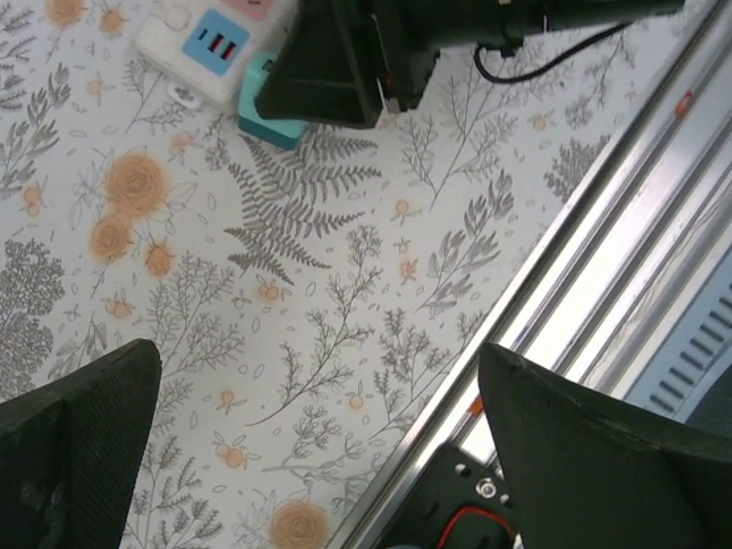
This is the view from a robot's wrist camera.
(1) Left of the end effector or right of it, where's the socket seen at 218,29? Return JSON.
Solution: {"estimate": "left"}
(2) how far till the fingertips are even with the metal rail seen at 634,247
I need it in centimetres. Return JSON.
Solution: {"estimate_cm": 16.2}
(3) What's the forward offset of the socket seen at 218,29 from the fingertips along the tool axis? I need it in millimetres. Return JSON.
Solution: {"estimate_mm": 260}
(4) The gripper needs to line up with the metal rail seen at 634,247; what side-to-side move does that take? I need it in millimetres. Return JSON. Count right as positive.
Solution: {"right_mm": 212}
